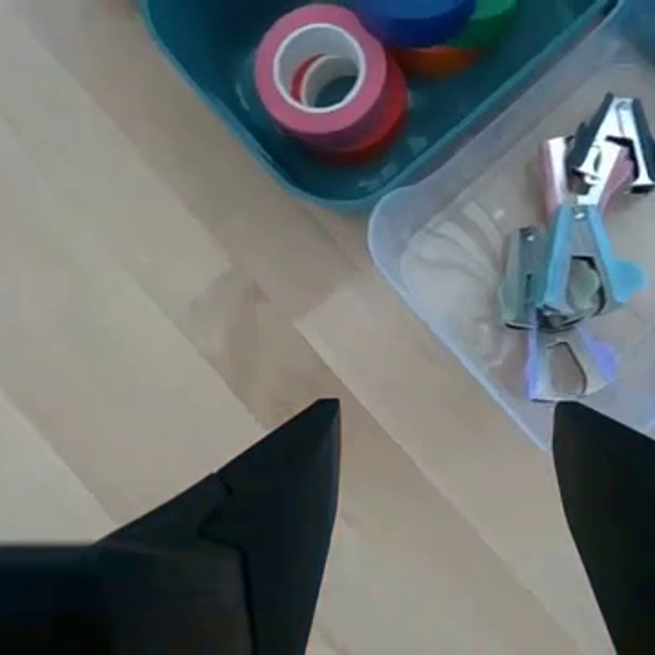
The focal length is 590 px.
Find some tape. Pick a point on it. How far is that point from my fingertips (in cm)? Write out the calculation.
Where the fingertips would meet: at (454, 426), depth: about 10.9 cm
Tape: at (321, 30), depth: about 27.2 cm
Ahead = object depth - fingertip depth = 27.2 - 10.9 = 16.3 cm
Right of the fingertips: about -4.6 cm
Down from the fingertips: about -15.5 cm
Straight-line distance = sqrt(ahead^2 + right^2 + down^2) = sqrt(16.3^2 + (-4.6)^2 + (-15.5)^2) = 23.0 cm
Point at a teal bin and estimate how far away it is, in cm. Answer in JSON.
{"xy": [208, 33], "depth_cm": 29.2}
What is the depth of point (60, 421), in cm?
31.6
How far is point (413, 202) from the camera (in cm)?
27.7
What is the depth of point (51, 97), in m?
0.327
